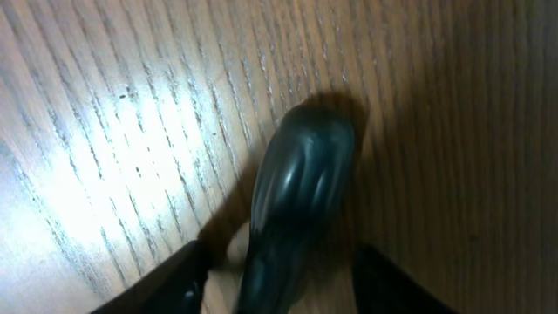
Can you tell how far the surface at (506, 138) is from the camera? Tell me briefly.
Its depth is about 8.5 centimeters.
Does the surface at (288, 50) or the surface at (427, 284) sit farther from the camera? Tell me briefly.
the surface at (427, 284)
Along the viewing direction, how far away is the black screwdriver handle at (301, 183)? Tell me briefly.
About 7.4 centimeters.
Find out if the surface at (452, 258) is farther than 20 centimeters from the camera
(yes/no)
no
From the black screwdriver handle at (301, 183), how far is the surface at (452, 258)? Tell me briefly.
Close to 6.6 centimeters.
